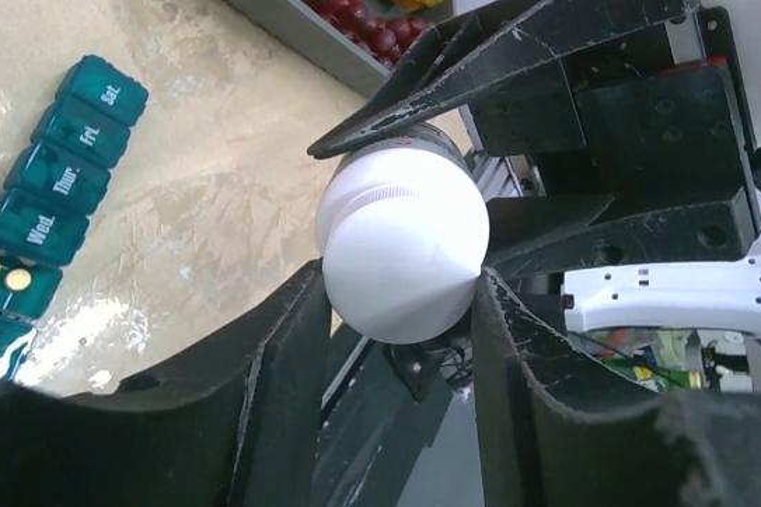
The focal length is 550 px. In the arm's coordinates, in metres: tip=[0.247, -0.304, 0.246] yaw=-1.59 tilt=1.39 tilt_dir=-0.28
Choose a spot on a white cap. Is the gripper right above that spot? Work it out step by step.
White cap: at (401, 249)
Spot straight below the gripper: (26, 339)
Error right in the image ≈ -0.016 m, after correcting for the viewing angle (in raw pixels, the point is right of the landing spot)
Error up in the image ≈ 0.000 m
Image right, in the arm's axes = (cos(yaw), sin(yaw)) = (cos(-1.59), sin(-1.59)) = (-0.019, -1.000)
Image up, in the arm's axes = (-sin(yaw), cos(yaw)) = (1.000, -0.019)
Move = error right × image right + error up × image up = -0.016 × (-0.019, -1.000) + 0.000 × (1.000, -0.019) = (0.000, 0.016) m
Goal = tip + move = (0.247, -0.304) + (0.000, 0.016) = (0.247, -0.288) m
Distance to move = √(0.000² + 0.016²) = 0.016 m
Lined up (within 0.02 m)? 0.016 < 0.02, so yes
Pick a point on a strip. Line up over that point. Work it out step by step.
Strip: at (58, 179)
Spot straight below the gripper: (26, 339)
Error right in the image ≈ -0.015 m, after correcting for the viewing angle (in raw pixels, the point is right of the landing spot)
Error up in the image ≈ 0.075 m
Image right, in the arm's axes = (cos(yaw), sin(yaw)) = (cos(-1.59), sin(-1.59)) = (-0.019, -1.000)
Image up, in the arm's axes = (-sin(yaw), cos(yaw)) = (1.000, -0.019)
Move = error right × image right + error up × image up = -0.015 × (-0.019, -1.000) + 0.075 × (1.000, -0.019) = (0.075, 0.014) m
Goal = tip + move = (0.247, -0.304) + (0.075, 0.014) = (0.322, -0.290) m
Distance to move = √(0.075² + 0.014²) = 0.076 m
Lined up already (within 0.02 m)? 0.076 ≥ 0.02, so no
